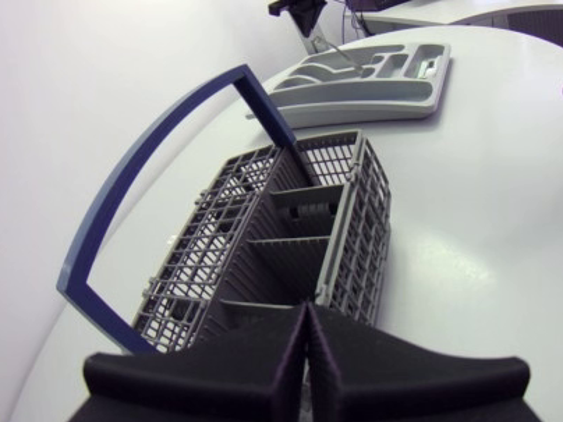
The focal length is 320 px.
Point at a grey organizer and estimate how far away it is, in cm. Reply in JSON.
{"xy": [280, 245], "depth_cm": 21.9}
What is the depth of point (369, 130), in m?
0.47
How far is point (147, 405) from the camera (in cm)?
4.1
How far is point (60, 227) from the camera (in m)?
0.55
